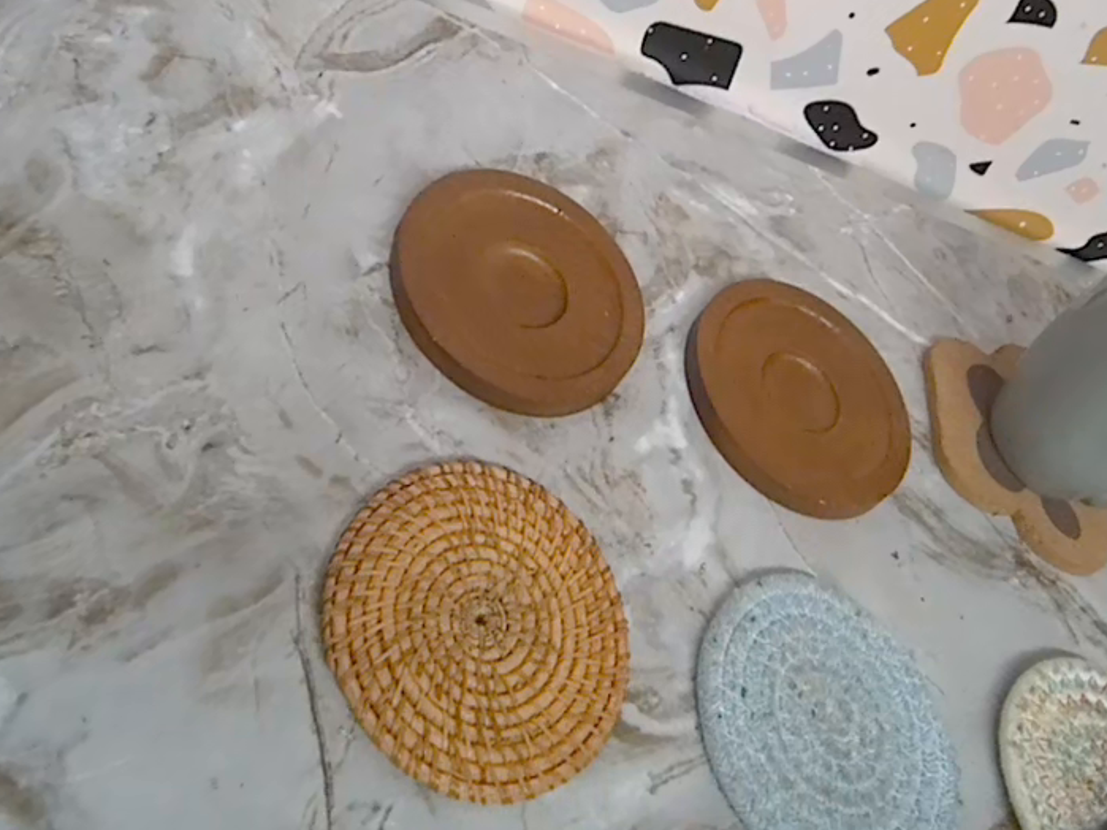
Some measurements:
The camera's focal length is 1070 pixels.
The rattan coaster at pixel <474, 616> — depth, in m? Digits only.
0.353
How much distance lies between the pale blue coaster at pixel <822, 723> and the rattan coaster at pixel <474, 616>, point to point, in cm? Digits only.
13.5
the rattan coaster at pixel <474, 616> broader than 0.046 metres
yes
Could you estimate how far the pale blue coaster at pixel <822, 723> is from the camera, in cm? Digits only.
38.4
